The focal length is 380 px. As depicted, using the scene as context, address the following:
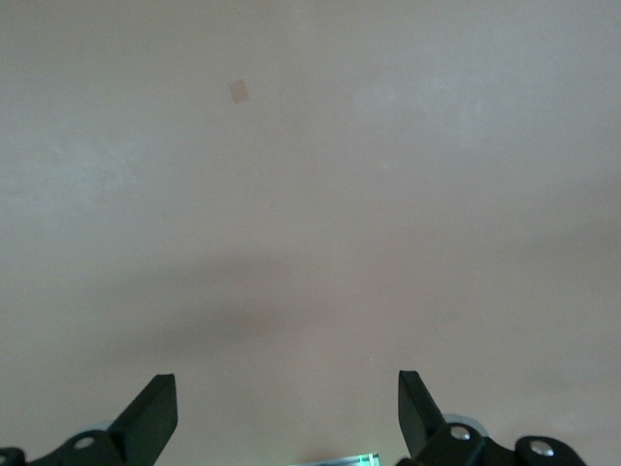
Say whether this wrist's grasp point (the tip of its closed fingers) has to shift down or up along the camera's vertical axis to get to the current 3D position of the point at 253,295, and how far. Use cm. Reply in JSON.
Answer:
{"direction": "down", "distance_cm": 3.3}

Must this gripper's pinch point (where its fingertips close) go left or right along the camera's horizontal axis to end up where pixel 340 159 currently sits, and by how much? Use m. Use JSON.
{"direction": "right", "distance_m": 0.050}

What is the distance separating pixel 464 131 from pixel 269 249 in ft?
1.135

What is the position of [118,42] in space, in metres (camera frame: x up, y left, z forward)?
(0.283, 0.283, 0.542)

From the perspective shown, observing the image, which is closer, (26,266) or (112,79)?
(112,79)

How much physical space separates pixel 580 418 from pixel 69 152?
0.951 metres

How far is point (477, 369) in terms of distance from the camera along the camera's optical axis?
2.068 feet

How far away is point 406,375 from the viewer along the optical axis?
145mm

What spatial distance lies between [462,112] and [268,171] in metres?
0.301

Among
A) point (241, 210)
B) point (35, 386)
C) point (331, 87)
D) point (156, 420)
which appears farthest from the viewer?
point (35, 386)

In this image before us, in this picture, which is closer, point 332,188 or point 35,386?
point 332,188

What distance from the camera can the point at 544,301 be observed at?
0.605 metres

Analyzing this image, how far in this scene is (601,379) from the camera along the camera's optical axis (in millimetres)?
630

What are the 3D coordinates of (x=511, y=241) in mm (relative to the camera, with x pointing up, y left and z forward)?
(-6, -311, 587)

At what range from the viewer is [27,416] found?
0.659 m

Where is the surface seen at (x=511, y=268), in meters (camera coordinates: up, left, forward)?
(-0.050, -0.316, 0.596)

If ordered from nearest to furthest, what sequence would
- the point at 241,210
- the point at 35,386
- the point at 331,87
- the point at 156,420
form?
the point at 156,420 < the point at 331,87 < the point at 241,210 < the point at 35,386

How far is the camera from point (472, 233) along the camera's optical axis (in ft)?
1.923

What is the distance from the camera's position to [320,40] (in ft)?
1.761

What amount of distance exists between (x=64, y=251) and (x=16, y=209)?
0.097 meters

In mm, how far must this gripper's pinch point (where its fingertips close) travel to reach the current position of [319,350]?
482

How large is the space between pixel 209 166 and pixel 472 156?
39.9cm

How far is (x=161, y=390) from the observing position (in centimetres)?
13.6

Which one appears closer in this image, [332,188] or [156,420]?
[156,420]

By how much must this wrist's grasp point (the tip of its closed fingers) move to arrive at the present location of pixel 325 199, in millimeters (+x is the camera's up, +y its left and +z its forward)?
(120, -29, 416)

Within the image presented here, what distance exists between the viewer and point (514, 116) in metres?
0.552

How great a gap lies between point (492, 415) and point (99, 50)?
2.814ft
